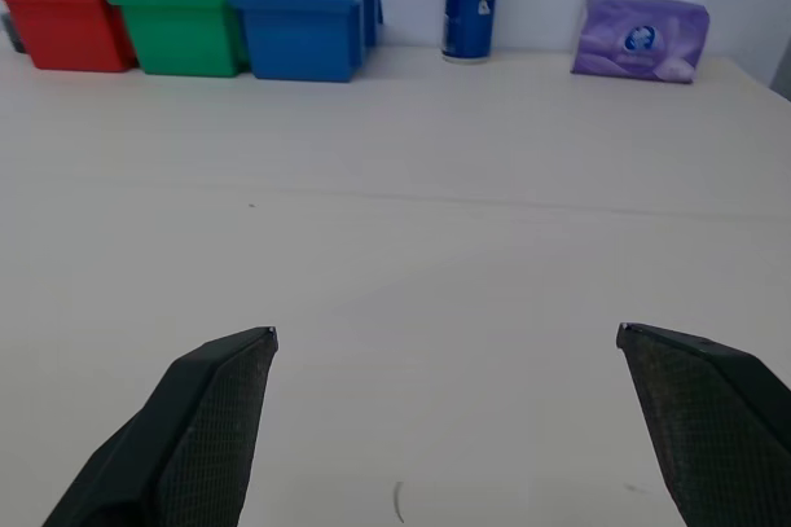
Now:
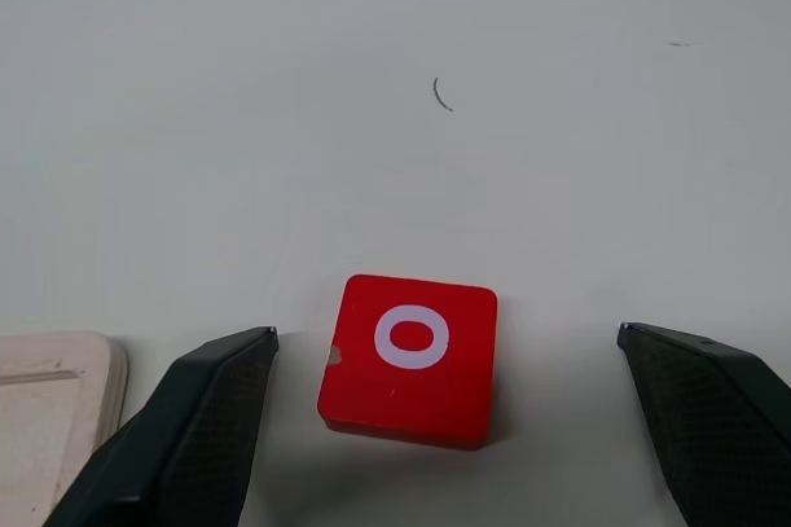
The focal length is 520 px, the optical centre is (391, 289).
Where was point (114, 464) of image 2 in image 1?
on the gripper
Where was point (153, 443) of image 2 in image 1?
on the gripper
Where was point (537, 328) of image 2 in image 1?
out of view
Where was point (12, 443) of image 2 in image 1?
out of view
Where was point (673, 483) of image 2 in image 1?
on the gripper
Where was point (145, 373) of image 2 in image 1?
out of view
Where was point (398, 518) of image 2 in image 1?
out of view
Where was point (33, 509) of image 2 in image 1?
out of view
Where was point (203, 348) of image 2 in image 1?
on the gripper
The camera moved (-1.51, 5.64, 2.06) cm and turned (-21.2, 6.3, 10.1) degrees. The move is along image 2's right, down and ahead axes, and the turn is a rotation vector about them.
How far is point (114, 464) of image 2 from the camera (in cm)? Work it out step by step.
Match in image 1: it moves with the camera, so can't triangulate
Estimated depth ≈ 6.0 cm
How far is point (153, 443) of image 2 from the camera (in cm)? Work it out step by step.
Match in image 1: it moves with the camera, so can't triangulate
Estimated depth ≈ 6.2 cm
